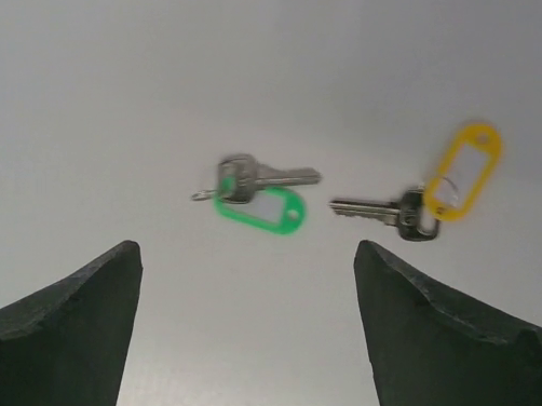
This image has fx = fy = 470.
Would a robot that believes the yellow-tagged key at pixel column 439, row 194 is further left than the green-tagged key at pixel column 257, row 202 in this view be mistaken?
Yes.
If the box drawn around the yellow-tagged key at pixel column 439, row 194 is expanded until it covers the green-tagged key at pixel column 257, row 202 too, which vertical edge of the box stays where it was, the right or left one?
Right.
